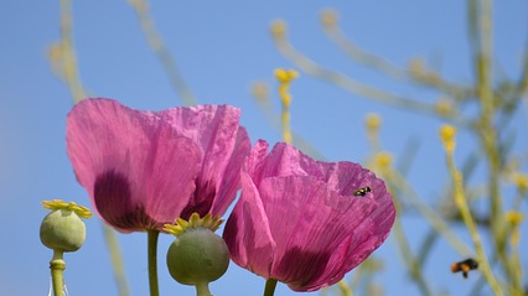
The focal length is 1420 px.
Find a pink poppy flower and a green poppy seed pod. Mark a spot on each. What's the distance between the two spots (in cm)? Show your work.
Pink poppy flower: at (156, 161), depth ≈ 60.3 cm
Green poppy seed pod: at (197, 256), depth ≈ 55.9 cm
Difference in the image plane ≈ 4.4 cm
Depth difference = 60.3 - 55.9 = 4.4 cm
Total distance = √(difference in the image plane² + depth difference²) = √(4.4² + 4.4²) = 6.2 cm
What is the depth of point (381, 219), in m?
0.61
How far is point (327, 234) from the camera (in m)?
0.60
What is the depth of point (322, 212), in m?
0.60
